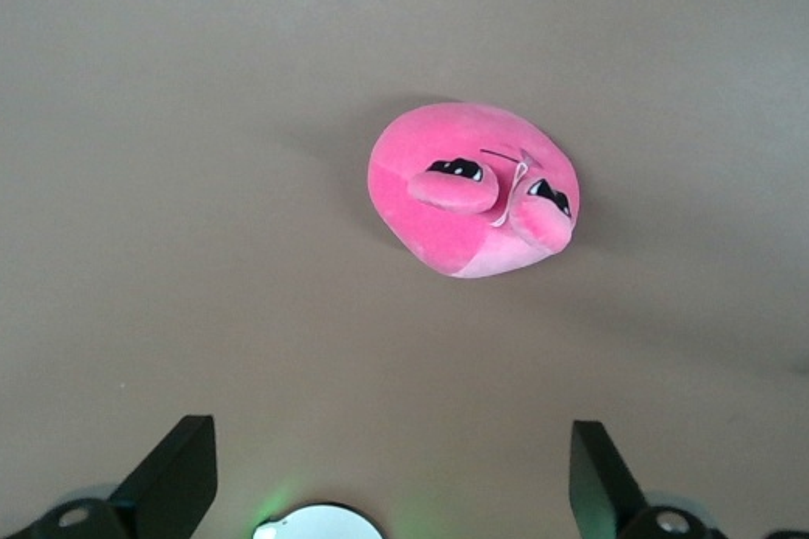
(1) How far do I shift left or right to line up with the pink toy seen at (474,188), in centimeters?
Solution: right by 3.9 centimeters
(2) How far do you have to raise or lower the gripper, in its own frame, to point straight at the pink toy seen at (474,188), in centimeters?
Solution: up by 6.9 centimeters
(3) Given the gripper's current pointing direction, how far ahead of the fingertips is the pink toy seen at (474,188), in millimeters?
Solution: ~255 millimeters
